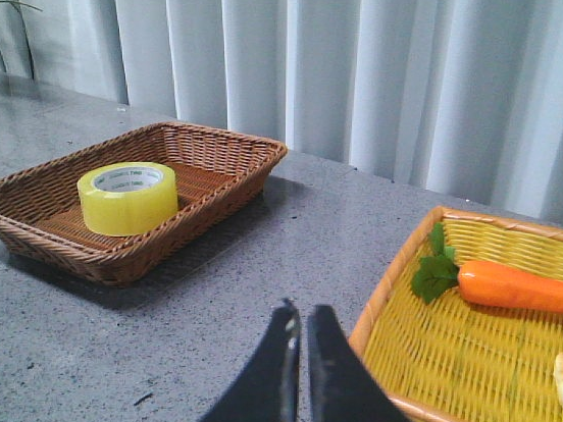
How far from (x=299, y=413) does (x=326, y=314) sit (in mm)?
25

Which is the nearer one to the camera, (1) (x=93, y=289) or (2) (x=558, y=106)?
(1) (x=93, y=289)

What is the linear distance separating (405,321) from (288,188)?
1.146 ft

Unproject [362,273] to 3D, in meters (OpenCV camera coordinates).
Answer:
(0.088, 0.068, 0.537)

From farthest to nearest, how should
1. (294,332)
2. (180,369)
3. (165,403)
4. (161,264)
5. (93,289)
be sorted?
(161,264), (93,289), (180,369), (165,403), (294,332)

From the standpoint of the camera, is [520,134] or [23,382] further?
[520,134]

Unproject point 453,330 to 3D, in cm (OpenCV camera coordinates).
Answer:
(15.3, 10.7, 44.3)

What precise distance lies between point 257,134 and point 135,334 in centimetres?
55.2

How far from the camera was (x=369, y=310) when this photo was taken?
0.38m

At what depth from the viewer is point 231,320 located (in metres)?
0.47

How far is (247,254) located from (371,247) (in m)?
0.15

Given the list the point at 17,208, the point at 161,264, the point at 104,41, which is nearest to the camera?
the point at 161,264

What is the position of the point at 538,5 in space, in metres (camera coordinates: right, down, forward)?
(0.314, -0.252, 0.602)

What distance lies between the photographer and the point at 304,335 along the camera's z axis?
0.10 meters

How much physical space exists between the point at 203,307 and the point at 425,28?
483mm

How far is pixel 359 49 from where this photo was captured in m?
0.73

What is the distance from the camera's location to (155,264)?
532 millimetres

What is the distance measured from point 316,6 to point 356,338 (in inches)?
22.23

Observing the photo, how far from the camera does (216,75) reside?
95.3cm

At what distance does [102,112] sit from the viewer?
3.461ft

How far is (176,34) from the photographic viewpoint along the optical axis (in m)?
0.91

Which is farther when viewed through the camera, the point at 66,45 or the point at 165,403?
the point at 66,45

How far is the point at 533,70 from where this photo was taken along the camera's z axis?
627 mm
